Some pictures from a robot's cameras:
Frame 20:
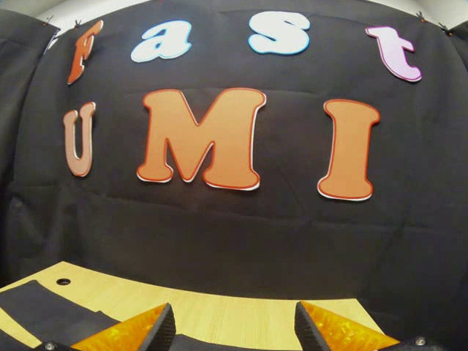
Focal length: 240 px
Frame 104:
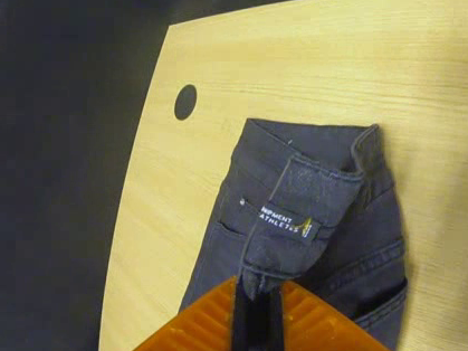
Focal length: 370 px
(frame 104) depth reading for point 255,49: 43 cm
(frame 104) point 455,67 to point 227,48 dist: 32 cm
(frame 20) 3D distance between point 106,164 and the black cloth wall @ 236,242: 51 cm
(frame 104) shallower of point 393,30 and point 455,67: point 455,67
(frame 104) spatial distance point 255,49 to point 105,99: 29 cm
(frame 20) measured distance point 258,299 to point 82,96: 102 cm
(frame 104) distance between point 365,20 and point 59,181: 53 cm
